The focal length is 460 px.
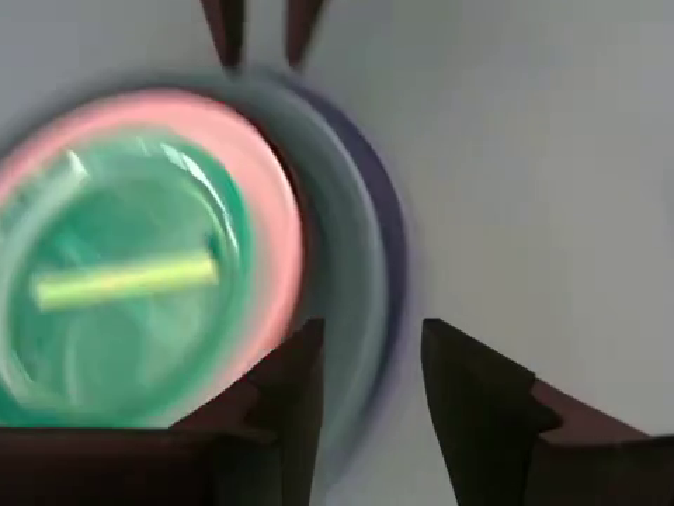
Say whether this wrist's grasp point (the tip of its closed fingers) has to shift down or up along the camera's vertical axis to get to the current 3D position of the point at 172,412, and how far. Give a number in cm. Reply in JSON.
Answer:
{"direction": "down", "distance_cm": 4.5}

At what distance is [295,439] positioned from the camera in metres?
0.065

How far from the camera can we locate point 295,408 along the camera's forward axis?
2.55 inches

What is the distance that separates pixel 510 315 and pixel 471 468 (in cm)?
14.5

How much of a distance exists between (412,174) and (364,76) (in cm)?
7.0

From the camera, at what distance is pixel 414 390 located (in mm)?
205

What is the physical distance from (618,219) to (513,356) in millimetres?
83

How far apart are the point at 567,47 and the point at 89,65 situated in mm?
300

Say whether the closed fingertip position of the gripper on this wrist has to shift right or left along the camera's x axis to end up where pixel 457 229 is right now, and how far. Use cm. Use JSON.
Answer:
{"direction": "right", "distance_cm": 5.1}

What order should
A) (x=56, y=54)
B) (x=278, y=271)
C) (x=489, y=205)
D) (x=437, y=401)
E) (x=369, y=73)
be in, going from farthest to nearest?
(x=56, y=54) → (x=369, y=73) → (x=489, y=205) → (x=278, y=271) → (x=437, y=401)

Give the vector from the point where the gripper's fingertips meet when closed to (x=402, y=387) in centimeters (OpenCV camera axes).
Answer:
(2.1, 4.0, 9.6)

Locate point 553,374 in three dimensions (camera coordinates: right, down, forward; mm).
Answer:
(95, 53, 200)

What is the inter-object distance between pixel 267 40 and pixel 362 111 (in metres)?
0.084

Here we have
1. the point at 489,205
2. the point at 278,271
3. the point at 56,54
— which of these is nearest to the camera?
the point at 278,271

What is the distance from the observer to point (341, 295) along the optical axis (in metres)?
0.216

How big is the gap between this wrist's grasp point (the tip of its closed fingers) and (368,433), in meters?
0.109

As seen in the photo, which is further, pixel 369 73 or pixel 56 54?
pixel 56 54

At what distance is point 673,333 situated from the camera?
7.75 inches

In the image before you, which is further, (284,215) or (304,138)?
(304,138)

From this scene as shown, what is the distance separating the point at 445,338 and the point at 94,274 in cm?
20.1

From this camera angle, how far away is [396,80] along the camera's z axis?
0.260m

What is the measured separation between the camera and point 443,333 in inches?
3.77

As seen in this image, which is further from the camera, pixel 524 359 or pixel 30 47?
pixel 30 47

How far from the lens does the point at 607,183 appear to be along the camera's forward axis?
0.222 m

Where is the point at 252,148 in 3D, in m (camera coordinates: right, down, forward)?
(-0.041, -0.050, 0.218)

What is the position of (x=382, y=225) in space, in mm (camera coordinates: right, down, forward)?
(23, -14, 227)

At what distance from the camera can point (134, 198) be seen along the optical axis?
0.237m
